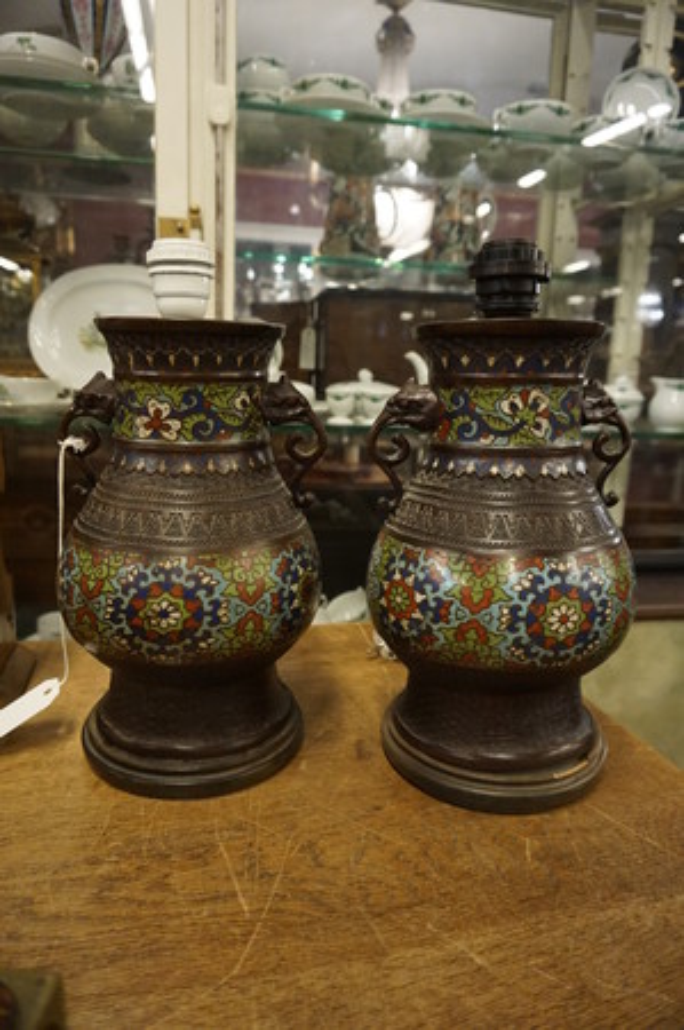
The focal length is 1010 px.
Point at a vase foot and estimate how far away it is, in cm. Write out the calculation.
Location: (492, 781)
Endpoints: (387, 758), (591, 783)
Span in pixels = √((591 - 387)² + (783 - 758)²) = 206 px
Actual span ≈ 13.7 cm
Distance = focal length · actual span / span in pixels = 1010 · 13.7 / 206 = 67.2 cm
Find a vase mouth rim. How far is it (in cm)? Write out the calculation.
Location: (191, 328)
Endpoints: (97, 323), (284, 330)
Span in pixels = √((284 - 97)² + (330 - 323)²) = 187 px
Actual span ≈ 11.8 cm
Distance = focal length · actual span / span in pixels = 1010 · 11.8 / 187 = 63.7 cm
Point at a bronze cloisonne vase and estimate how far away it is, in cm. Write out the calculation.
Location: (502, 552)
Endpoints: (492, 809), (511, 241)
Span in pixels = √((511 - 492)² + (809 - 241)²) = 568 px
Actual span ≈ 37.0 cm
Distance = focal length · actual span / span in pixels = 1010 · 37.0 / 568 = 65.8 cm
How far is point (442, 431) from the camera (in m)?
0.678
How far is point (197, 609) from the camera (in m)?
0.632
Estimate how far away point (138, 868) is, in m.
0.616
